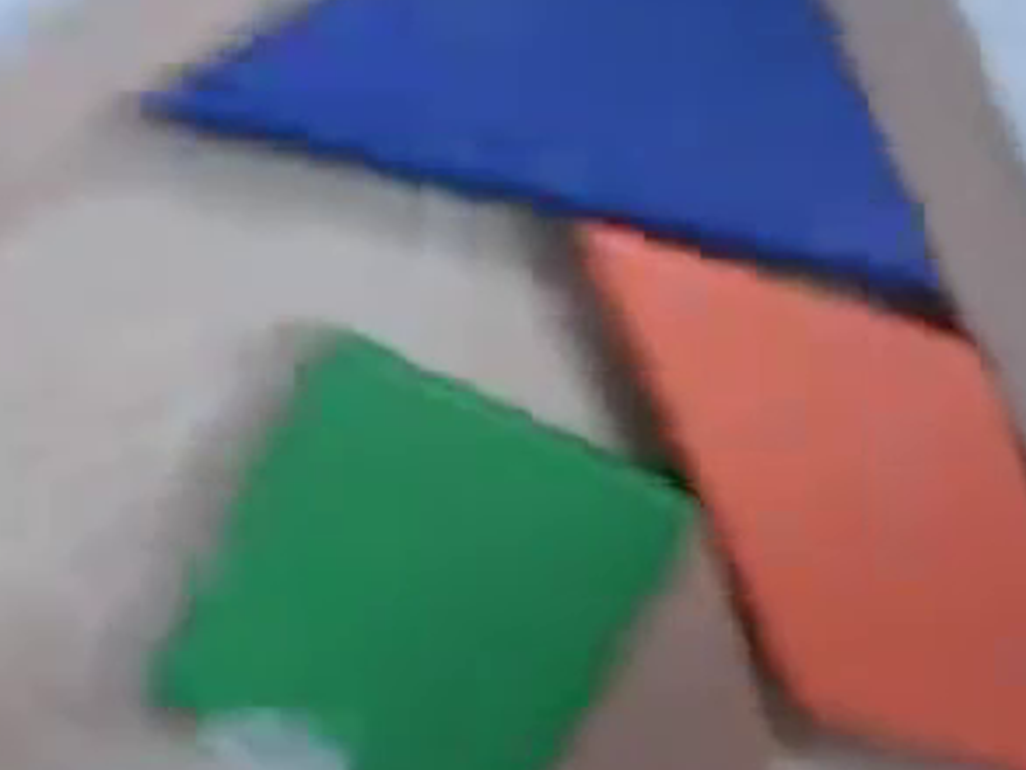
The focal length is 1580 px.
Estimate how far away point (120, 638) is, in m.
0.141
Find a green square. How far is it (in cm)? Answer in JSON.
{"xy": [421, 579], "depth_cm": 13.5}
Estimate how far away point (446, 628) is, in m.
0.136
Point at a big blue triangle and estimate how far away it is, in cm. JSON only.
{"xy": [597, 50], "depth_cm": 12.2}
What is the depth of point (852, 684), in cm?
13.6
